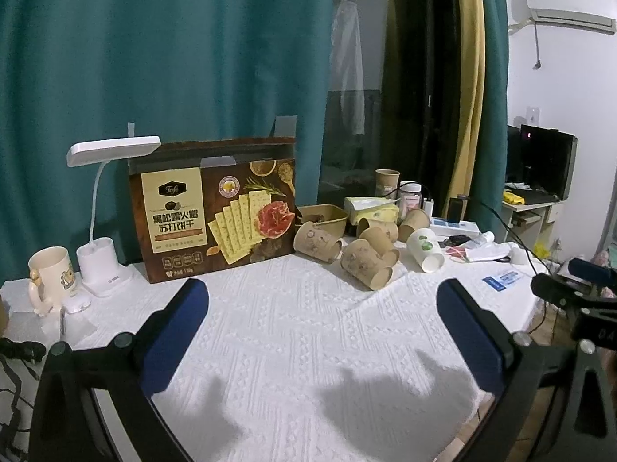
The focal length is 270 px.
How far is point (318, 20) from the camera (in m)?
0.533
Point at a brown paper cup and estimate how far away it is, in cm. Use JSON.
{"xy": [315, 242], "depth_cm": 57.6}
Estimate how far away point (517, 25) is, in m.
1.478
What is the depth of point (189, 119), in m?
0.517
